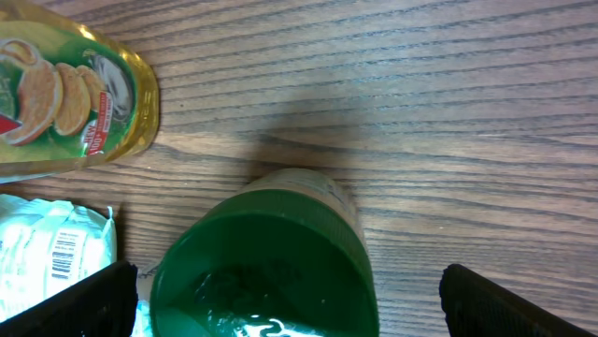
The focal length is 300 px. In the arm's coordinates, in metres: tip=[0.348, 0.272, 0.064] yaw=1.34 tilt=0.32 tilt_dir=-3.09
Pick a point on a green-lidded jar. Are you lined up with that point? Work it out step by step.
Green-lidded jar: pixel (266, 272)
Going straight down, the gripper lands at: (295, 278)
Offset right in the picture ≈ -0.006 m
Offset up in the picture ≈ 0.009 m
Picture right, in the arm's axes = (cos(yaw), sin(yaw)) = (cos(1.34), sin(1.34)) = (0.229, 0.973)
Picture up, in the arm's axes = (-sin(yaw), cos(yaw)) = (-0.973, 0.229)
Move = offset right · picture right + offset up · picture up = -0.006 · (0.229, 0.973) + 0.009 · (-0.973, 0.229) = (-0.010, -0.004) m
Goal = tip + move = (0.348, 0.272) + (-0.010, -0.004) = (0.338, 0.268) m
Distance to move = √((-0.010)² + (-0.004)²) = 0.011 m
Lined up (within 0.02 m)? 0.011 < 0.02, so yes
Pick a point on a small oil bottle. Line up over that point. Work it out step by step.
Small oil bottle: pixel (65, 94)
Going straight down, the gripper lands at: (295, 278)
Offset right in the picture ≈ -0.084 m
Offset up in the picture ≈ 0.059 m
Picture right, in the arm's axes = (cos(yaw), sin(yaw)) = (cos(1.34), sin(1.34)) = (0.229, 0.973)
Picture up, in the arm's axes = (-sin(yaw), cos(yaw)) = (-0.973, 0.229)
Move = offset right · picture right + offset up · picture up = -0.084 · (0.229, 0.973) + 0.059 · (-0.973, 0.229) = (-0.077, -0.068) m
Goal = tip + move = (0.348, 0.272) + (-0.077, -0.068) = (0.271, 0.204) m
Distance to move = √((-0.077)² + (-0.068)²) = 0.103 m
Lined up before moving (within 0.02 m)? 0.103 ≥ 0.02, so no
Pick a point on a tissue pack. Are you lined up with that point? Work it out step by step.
Tissue pack: pixel (51, 247)
Going straight down, the gripper lands at: (295, 278)
Offset right in the picture ≈ -0.134 m
Offset up in the picture ≈ -0.015 m (measured in the arm's xy plane; from this camera angle, the point appears above the landing spot)
Picture right, in the arm's axes = (cos(yaw), sin(yaw)) = (cos(1.34), sin(1.34)) = (0.229, 0.973)
Picture up, in the arm's axes = (-sin(yaw), cos(yaw)) = (-0.973, 0.229)
Move = offset right · picture right + offset up · picture up = -0.134 · (0.229, 0.973) + (-0.015) · (-0.973, 0.229) = (-0.016, -0.134) m
Goal = tip + move = (0.348, 0.272) + (-0.016, -0.134) = (0.332, 0.138) m
Distance to move = √((-0.016)² + (-0.134)²) = 0.135 m
Lined up (within 0.02 m)? 0.135 ≥ 0.02, so no
